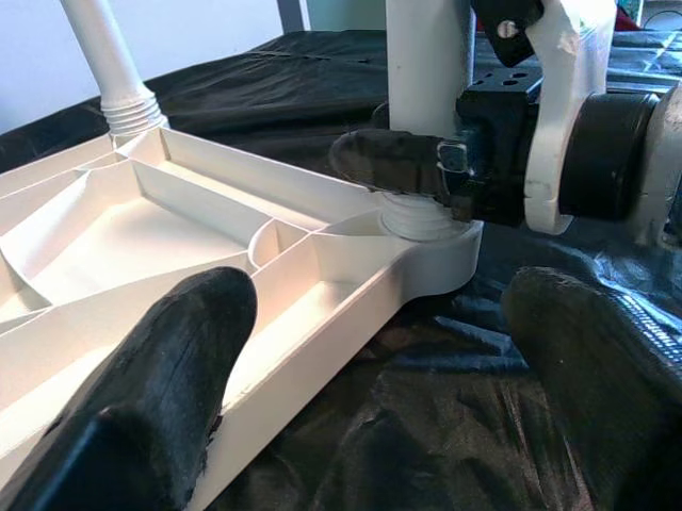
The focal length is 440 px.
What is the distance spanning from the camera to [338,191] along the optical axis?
9.70 inches

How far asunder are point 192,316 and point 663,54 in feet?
1.936

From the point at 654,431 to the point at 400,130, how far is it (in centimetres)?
14.0

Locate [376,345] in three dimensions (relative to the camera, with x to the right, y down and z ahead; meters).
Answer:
(0.014, 0.038, 0.188)

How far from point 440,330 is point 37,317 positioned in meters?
0.167

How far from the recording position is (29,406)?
17.5 centimetres

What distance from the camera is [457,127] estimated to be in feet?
0.563

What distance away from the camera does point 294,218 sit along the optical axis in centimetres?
27.6

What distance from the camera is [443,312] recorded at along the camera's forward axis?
199mm

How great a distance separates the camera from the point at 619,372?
0.216ft

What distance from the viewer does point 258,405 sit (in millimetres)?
143

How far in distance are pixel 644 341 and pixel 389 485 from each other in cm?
10.2

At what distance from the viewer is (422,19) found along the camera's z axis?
155 millimetres

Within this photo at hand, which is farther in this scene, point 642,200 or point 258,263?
point 258,263

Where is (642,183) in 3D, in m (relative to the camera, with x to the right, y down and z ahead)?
(0.093, -0.023, 0.134)

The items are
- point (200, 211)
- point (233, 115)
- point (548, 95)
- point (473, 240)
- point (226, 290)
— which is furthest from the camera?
point (233, 115)

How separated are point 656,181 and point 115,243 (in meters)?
0.282

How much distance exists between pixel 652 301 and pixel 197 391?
0.197 meters

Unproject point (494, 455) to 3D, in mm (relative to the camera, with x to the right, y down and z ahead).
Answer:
(50, 65, 142)

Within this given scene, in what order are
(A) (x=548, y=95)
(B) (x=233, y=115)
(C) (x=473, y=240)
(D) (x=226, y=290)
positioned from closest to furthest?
1. (D) (x=226, y=290)
2. (A) (x=548, y=95)
3. (C) (x=473, y=240)
4. (B) (x=233, y=115)

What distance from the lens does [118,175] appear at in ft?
1.053

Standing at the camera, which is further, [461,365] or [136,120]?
[136,120]

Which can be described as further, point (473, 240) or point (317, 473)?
point (473, 240)
